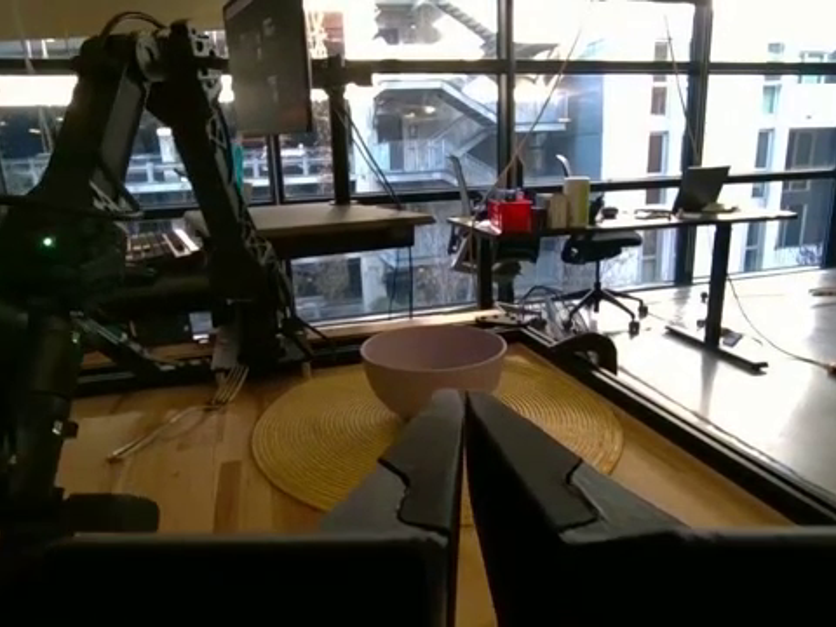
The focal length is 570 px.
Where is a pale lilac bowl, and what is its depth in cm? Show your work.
Pixel: (410, 349)
Endpoints: (370, 383), (504, 340)
Apparent size = √((504 - 370)² + (383 - 340)²) = 141 px
Actual size ≈ 15.0 cm
Distance = focal length · actual size / apparent size = 570 · 15.0 / 141 = 60.6 cm
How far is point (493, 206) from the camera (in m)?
2.52
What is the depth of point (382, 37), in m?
3.24
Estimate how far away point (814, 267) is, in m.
4.58
